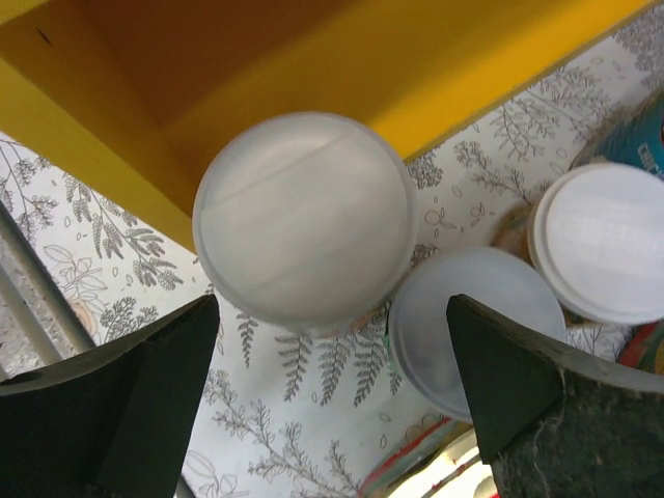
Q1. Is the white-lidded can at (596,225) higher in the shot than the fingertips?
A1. Yes.

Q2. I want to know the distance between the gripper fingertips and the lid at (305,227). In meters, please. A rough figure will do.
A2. The separation between the fingertips and the lid at (305,227) measures 0.04 meters.

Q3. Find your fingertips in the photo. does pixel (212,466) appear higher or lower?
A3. In the photo, pixel (212,466) appears lower than the fingertips.

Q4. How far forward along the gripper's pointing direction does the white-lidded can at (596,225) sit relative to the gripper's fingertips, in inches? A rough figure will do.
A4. The fingertips would draw even with the white-lidded can at (596,225) after a forward move of 1 inch.

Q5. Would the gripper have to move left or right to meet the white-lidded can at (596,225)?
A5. Relative to the end effector, the white-lidded can at (596,225) falls on the right.

